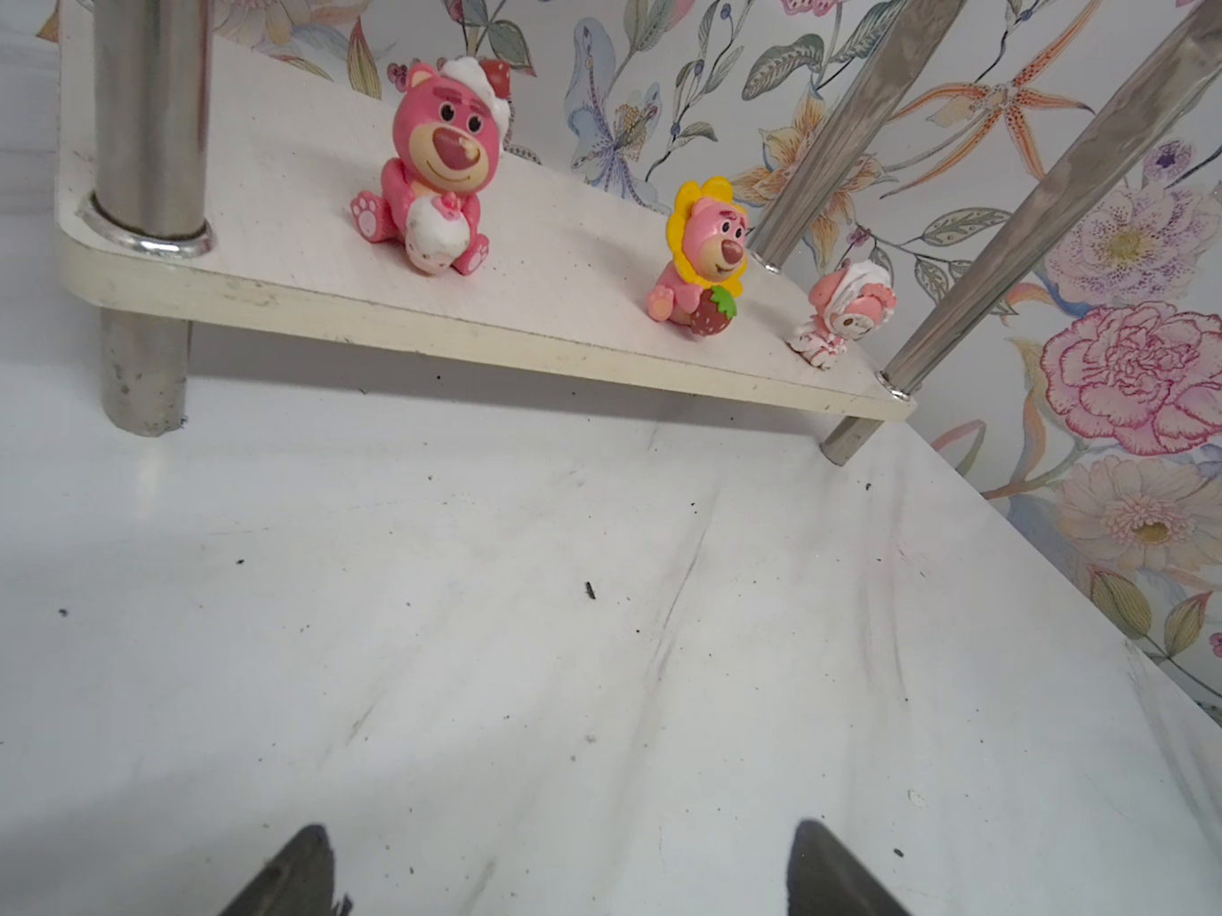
| the pink-and-white figurine near (854, 301) grasp width | 42 mm. |
| nearer the camera, the red-pink bear near (451, 116) or the pink-and-white figurine near (854, 301) | The red-pink bear. |
| the pink-and-white figurine near (854, 301)–the chrome leg near (1162, 91) distance | 189 mm. |
